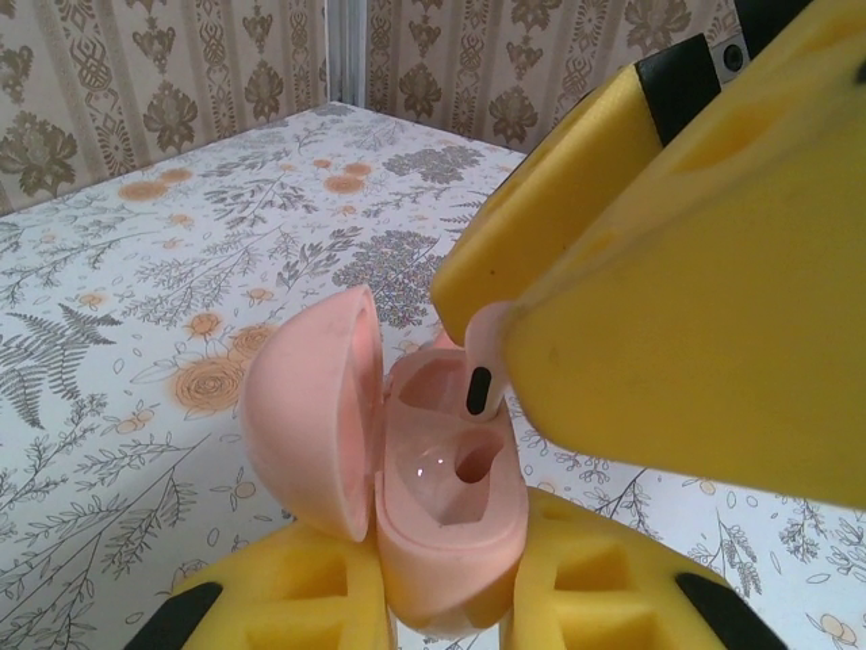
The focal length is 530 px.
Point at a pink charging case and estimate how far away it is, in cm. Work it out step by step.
Location: (440, 474)
Edge pixels: (277, 331), (517, 565)
Apparent size = √((517 − 277)² + (565 − 331)²) = 335 px
True size ≈ 4.4 cm
Distance = focal length × true size / apparent size = 530 × 4.4 / 335 = 7.0 cm
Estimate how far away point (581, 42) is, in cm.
60.5
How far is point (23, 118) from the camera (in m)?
0.441
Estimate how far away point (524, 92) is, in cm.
66.7
